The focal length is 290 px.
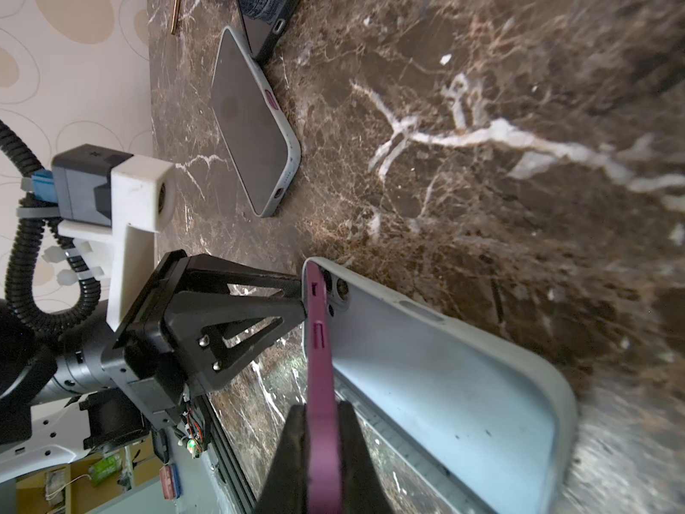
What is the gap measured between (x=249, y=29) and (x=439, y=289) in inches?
9.10

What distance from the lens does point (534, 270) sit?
10.9 centimetres

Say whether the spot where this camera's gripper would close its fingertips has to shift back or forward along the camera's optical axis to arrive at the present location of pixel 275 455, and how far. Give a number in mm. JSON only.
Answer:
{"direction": "back", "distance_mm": 24}

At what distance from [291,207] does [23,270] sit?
155mm

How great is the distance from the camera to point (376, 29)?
0.146 metres

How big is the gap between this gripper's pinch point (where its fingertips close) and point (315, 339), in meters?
0.024

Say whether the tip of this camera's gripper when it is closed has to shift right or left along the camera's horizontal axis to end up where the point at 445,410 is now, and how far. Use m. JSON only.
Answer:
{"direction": "right", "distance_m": 0.052}

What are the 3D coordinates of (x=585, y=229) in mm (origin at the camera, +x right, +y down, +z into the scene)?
(78, -8, 98)

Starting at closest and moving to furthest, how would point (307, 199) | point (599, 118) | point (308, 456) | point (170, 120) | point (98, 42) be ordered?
point (308, 456) → point (599, 118) → point (307, 199) → point (170, 120) → point (98, 42)

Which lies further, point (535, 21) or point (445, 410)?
point (445, 410)

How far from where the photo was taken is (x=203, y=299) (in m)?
0.167

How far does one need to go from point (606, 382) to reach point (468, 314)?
45 mm

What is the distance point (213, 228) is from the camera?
0.343 m

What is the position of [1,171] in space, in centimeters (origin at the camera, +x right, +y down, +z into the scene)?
(-59.3, -13.9, 45.7)

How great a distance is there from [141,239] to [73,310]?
2.84 inches

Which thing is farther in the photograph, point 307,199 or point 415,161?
point 307,199

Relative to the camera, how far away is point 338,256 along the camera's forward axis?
185mm

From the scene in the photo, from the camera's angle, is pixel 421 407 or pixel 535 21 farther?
pixel 421 407

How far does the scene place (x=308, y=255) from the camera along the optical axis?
20.8cm

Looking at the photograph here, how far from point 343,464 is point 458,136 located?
118 millimetres

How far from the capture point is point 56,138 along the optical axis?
1.608 feet

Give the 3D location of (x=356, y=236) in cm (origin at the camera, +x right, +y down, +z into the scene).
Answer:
(0.8, -1.1, 17.1)

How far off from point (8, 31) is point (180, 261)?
57.4 centimetres

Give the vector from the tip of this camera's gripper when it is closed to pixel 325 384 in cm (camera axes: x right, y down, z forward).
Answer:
(0.2, -1.5, -1.0)

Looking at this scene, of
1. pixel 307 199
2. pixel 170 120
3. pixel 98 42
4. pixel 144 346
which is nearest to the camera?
pixel 144 346

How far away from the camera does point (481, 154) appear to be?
11.8 cm

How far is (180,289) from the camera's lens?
17.8 cm
